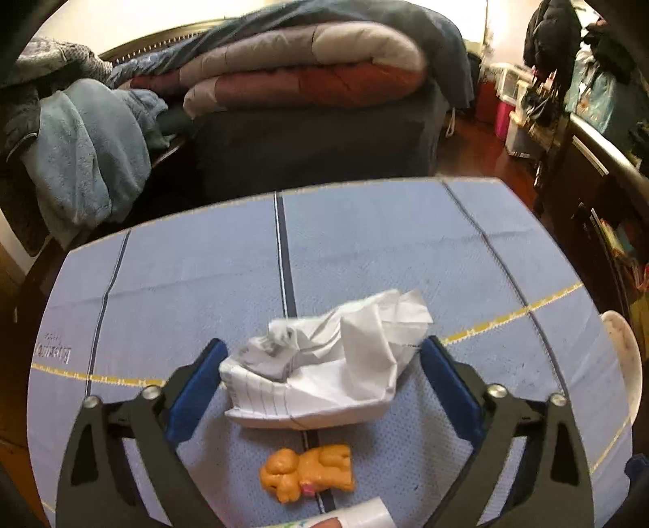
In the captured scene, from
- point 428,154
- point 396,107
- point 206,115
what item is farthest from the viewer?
point 206,115

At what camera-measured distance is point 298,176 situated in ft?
1.616

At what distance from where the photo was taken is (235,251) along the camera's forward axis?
17.8 cm

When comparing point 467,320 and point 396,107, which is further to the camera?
point 396,107

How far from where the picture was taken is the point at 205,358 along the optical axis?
0.295 ft

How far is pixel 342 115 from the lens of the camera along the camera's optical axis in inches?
14.61

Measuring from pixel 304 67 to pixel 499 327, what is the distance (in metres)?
0.468

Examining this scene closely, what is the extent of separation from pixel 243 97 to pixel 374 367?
0.525m

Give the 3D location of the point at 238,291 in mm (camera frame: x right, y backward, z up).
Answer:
(-56, -156, -14)

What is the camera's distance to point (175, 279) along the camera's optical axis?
0.163 meters

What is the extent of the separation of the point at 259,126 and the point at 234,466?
0.539m

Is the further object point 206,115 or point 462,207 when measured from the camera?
point 206,115

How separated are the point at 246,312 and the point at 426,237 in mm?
141

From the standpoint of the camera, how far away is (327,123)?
15.39 inches

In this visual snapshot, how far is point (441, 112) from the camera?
36.0 cm

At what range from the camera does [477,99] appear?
167.5 centimetres

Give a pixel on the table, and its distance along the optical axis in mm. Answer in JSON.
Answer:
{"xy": [365, 244], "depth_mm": 178}

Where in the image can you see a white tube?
(365, 516)

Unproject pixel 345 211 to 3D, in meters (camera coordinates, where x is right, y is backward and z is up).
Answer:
(0.016, -0.200, 0.047)
